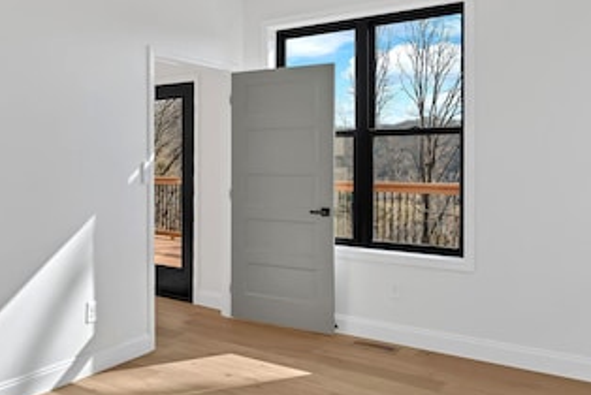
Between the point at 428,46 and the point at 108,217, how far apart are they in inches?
100

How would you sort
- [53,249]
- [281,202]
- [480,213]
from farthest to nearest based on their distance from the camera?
[281,202] > [480,213] > [53,249]

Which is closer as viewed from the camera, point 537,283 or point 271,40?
point 537,283

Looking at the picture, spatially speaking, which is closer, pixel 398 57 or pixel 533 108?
pixel 533 108

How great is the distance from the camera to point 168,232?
5.85 meters

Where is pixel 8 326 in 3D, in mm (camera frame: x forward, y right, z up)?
(3080, -1527, -679)

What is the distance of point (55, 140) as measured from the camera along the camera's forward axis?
3264mm

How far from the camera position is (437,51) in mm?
4234

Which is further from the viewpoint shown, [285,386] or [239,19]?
[239,19]

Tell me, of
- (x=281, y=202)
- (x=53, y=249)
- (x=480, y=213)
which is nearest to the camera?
(x=53, y=249)

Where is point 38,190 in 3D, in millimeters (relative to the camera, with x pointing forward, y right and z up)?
(3187, -1433, 40)

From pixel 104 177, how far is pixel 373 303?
212 cm

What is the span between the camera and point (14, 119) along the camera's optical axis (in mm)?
3027

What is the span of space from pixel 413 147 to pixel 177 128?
7.53ft

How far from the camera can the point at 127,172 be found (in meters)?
3.73

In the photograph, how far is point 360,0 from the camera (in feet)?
14.1

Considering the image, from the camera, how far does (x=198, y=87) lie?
5.13 m

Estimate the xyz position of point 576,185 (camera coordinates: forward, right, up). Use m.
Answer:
(3.59, 1.67, 0.08)

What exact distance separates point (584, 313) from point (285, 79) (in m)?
2.56

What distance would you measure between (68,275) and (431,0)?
9.76 ft

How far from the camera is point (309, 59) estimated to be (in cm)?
475

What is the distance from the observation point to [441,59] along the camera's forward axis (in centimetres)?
422

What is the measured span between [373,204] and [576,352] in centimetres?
163
